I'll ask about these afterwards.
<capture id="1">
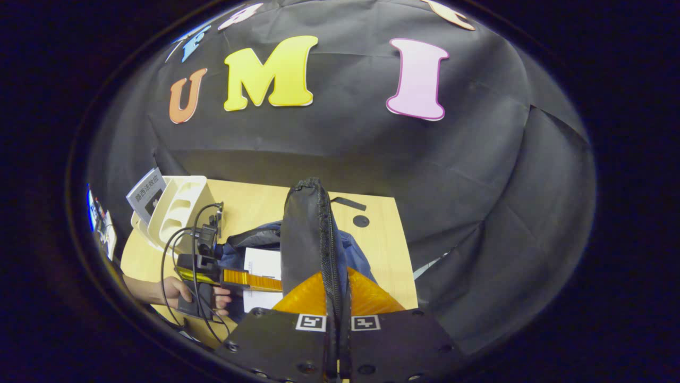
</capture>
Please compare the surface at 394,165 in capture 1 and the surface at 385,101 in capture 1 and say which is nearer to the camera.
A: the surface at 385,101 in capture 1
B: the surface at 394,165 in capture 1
A
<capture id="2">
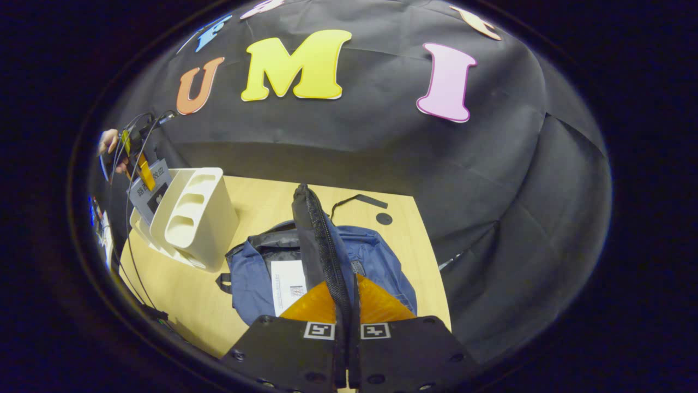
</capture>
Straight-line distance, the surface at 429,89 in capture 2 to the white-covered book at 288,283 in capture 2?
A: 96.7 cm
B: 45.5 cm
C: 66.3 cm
C
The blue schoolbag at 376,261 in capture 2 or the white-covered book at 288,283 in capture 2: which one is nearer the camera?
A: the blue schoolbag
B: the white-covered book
B
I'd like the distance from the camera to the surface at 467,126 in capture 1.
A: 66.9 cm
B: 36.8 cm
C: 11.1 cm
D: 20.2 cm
B
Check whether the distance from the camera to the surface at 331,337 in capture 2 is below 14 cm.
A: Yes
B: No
A
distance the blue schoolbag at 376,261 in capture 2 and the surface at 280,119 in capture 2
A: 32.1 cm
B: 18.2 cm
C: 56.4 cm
C
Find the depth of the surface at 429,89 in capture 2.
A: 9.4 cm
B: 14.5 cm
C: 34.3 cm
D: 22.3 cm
C
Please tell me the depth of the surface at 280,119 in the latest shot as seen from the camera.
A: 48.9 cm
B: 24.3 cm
A
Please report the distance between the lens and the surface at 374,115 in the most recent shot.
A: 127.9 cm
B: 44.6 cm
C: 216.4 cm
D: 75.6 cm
B
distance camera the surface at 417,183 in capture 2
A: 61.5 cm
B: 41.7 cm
A
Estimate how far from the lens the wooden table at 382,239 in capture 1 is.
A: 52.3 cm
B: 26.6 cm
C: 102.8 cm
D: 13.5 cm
A
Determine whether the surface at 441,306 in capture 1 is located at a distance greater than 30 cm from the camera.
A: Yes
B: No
A
